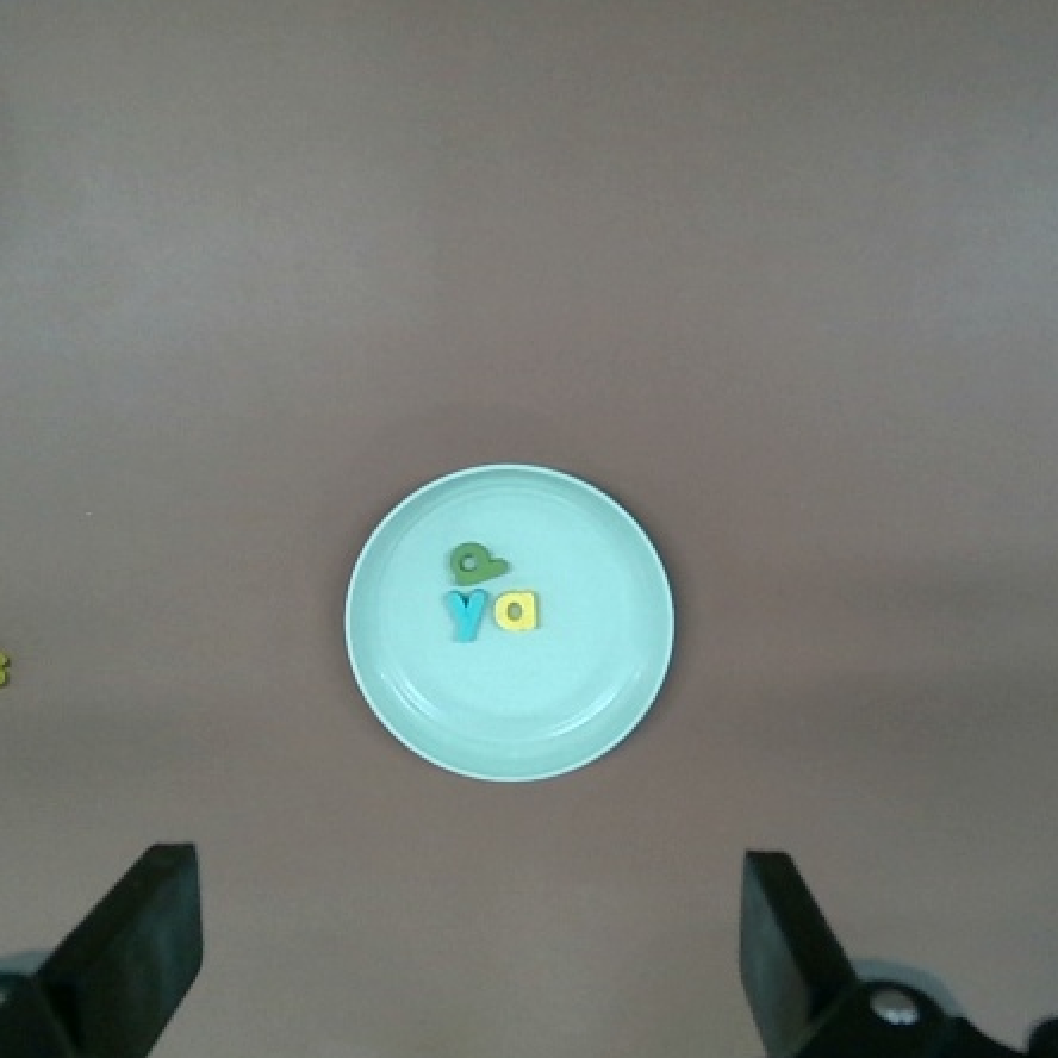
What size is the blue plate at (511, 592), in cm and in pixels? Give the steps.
Physical size ≈ 19.8 cm
Edges: (346, 623), (673, 623)
Size in pixels = 673 − 346 = 327 px
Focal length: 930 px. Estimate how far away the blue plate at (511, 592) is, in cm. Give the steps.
Distance from the camera = focal length × physical size ÷ size in pixels = 930 × 19.8 ÷ 327 = 56.3 cm
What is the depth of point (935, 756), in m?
0.590
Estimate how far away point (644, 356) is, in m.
0.552
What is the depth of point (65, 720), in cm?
60.4
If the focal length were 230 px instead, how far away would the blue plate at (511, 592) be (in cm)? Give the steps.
Distance from the camera = focal length × physical size ÷ size in pixels = 230 × 19.8 ÷ 327 = 13.9 cm
